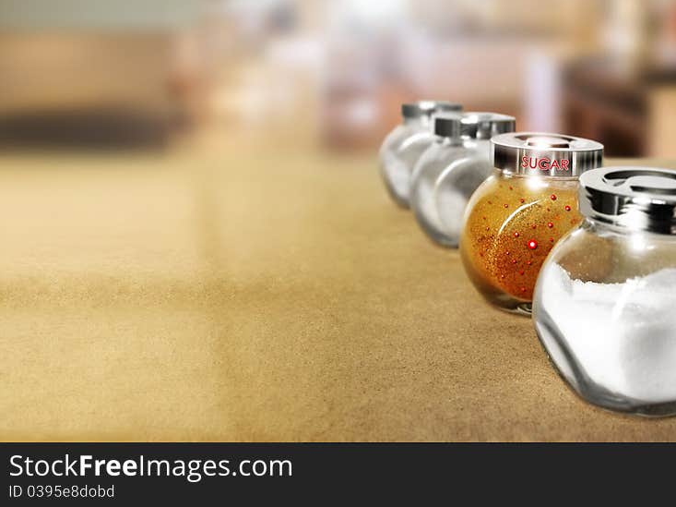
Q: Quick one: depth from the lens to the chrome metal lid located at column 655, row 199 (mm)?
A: Roughly 527 mm.
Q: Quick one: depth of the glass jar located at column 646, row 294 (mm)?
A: Roughly 532 mm.
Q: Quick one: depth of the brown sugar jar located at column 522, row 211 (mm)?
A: Roughly 660 mm.
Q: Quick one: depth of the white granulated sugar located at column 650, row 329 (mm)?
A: Roughly 530 mm.
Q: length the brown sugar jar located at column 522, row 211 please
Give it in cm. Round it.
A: Roughly 9 cm.
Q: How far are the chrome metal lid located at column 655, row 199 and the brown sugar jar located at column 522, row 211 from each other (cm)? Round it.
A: Roughly 14 cm.
